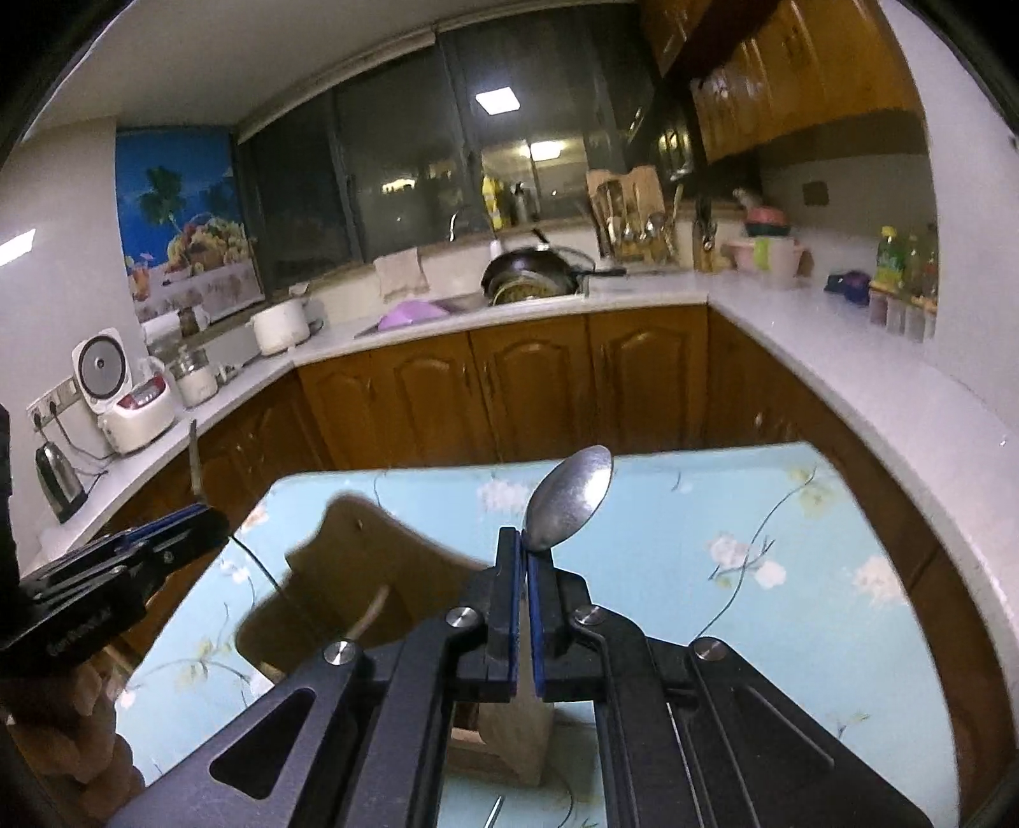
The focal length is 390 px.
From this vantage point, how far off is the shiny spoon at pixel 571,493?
Depth: 0.111 m.
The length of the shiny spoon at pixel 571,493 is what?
I'd say 0.038 m.
